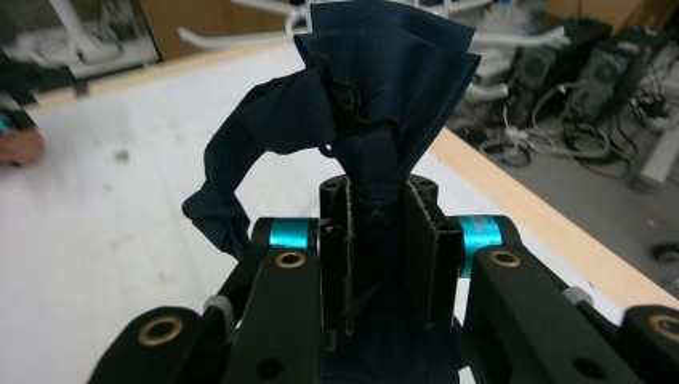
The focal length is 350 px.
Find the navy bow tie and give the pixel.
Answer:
[377,95]

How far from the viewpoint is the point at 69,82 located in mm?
403

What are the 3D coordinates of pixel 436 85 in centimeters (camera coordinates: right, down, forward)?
(2.7, -2.9, 9.5)

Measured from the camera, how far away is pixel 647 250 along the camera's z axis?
1094 mm

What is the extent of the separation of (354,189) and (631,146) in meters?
1.810

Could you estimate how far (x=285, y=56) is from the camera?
62.5cm

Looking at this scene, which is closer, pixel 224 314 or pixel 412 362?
pixel 224 314

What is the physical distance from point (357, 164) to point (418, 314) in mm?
43

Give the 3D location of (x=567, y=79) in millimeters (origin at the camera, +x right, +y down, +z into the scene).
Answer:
(944, -465, 1429)

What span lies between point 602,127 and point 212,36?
197.9 centimetres

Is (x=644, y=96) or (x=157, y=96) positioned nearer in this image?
(x=157, y=96)

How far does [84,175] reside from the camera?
42.2cm

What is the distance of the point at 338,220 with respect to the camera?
88 millimetres

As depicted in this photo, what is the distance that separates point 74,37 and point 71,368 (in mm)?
2244

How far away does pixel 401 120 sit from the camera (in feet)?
0.319

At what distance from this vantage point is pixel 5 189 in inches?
16.03

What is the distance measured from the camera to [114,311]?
11.89 inches

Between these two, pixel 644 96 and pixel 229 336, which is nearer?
pixel 229 336
